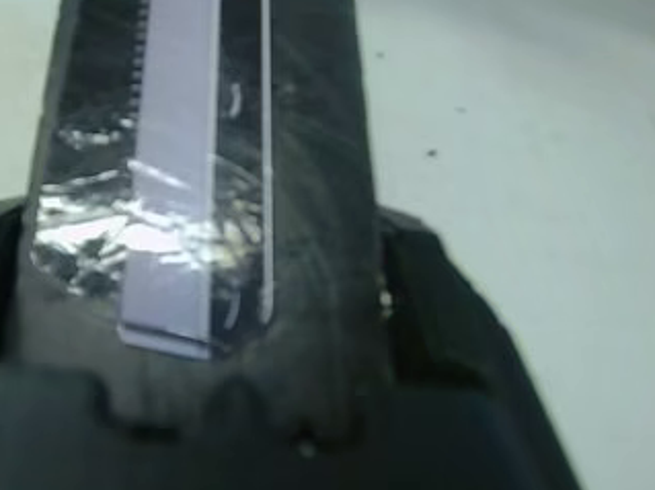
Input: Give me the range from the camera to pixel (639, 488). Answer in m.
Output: The camera is separated from pixel (639, 488) by 0.162 m.
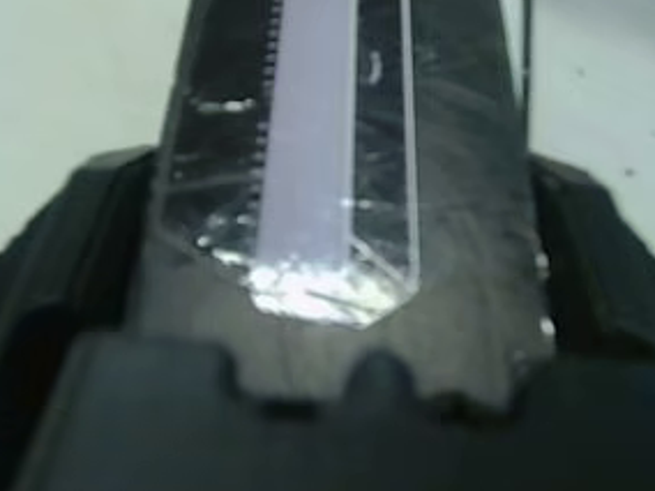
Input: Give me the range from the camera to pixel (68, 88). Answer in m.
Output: The camera is separated from pixel (68, 88) by 0.161 m.
